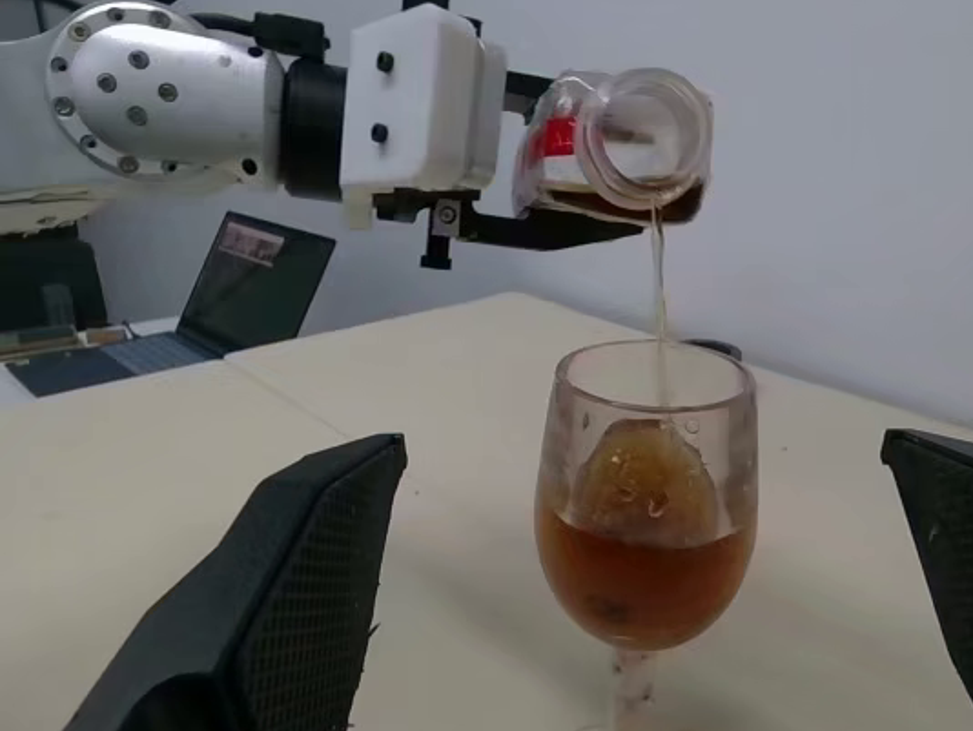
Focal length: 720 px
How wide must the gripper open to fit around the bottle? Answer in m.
0.044 meters
